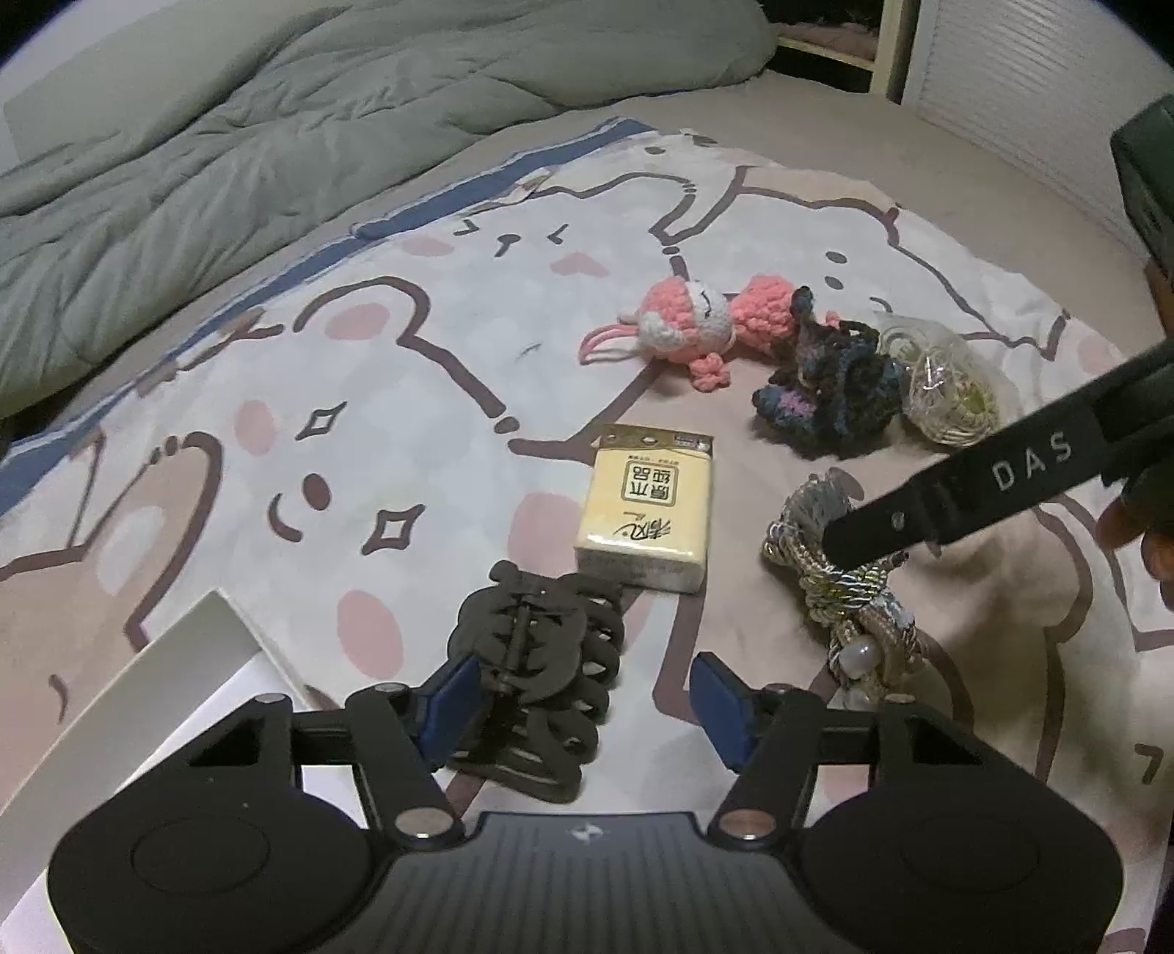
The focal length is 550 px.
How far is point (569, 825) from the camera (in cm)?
6.1
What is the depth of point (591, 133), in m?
0.568
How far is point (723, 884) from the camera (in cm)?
5.0
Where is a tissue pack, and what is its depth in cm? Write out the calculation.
Location: (646, 507)
Opposite edges: (585, 500), (708, 517)
Size in pixels = √((708 - 585)² + (517 - 500)²) = 124 px
Actual size ≈ 5.3 cm
Depth = focal length · actual size / size in pixels = 550 · 5.3 / 124 = 23.5 cm
